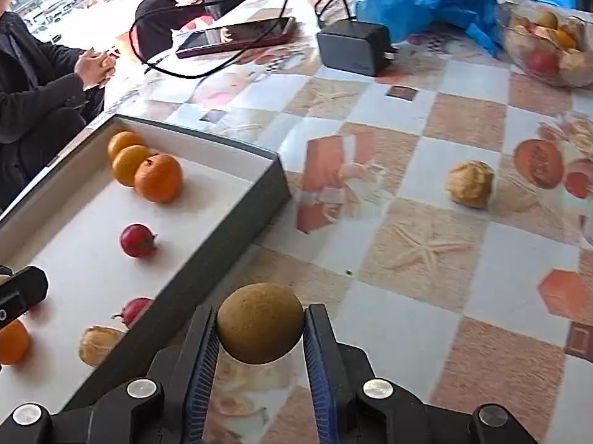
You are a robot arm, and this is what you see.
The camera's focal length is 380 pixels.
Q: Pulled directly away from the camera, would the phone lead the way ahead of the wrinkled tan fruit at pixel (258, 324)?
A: yes
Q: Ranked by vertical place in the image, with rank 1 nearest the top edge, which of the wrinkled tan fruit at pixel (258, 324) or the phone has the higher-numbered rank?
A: the wrinkled tan fruit
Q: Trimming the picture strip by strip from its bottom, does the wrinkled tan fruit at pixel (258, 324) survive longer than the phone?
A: no
